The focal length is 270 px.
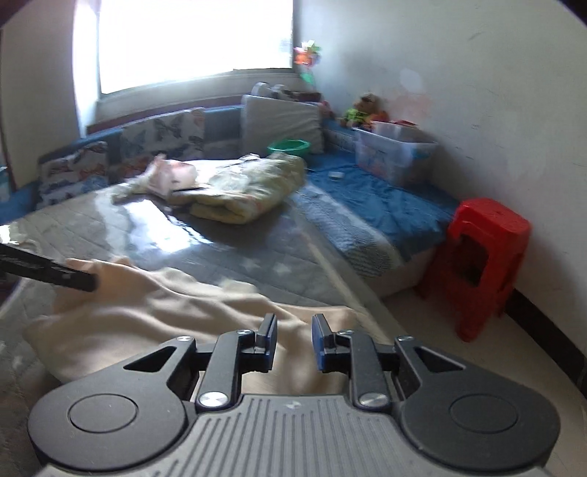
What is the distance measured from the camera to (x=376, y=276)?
960mm

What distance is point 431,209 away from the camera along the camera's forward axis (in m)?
1.122

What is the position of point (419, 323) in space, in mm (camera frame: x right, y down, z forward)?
(540, 302, 1055)

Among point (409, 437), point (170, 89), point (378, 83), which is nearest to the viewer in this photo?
point (409, 437)

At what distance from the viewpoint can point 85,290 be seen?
192mm

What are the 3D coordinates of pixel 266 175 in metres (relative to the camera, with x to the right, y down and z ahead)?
(-0.045, -0.133, 0.447)

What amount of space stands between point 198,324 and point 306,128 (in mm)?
1950

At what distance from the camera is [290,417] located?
50 millimetres

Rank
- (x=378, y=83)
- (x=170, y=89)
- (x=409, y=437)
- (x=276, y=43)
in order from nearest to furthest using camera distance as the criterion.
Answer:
1. (x=409, y=437)
2. (x=378, y=83)
3. (x=170, y=89)
4. (x=276, y=43)

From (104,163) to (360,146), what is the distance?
5.709 ft

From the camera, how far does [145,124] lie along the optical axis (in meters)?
1.532

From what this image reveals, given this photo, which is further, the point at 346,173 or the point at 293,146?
the point at 293,146

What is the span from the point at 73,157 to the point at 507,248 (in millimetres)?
2507

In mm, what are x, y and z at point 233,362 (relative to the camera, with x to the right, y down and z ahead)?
(-18, 32, 74)

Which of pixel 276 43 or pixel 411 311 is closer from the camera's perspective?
pixel 411 311

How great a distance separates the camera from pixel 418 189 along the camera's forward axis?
1.305 meters

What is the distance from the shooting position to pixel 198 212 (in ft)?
1.346

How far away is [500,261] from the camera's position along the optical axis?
80.1cm

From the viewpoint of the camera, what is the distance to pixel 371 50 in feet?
4.845

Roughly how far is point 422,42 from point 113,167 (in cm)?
217.8

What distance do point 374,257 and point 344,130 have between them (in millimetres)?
1212

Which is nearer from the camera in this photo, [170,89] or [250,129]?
[250,129]

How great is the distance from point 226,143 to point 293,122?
521 mm
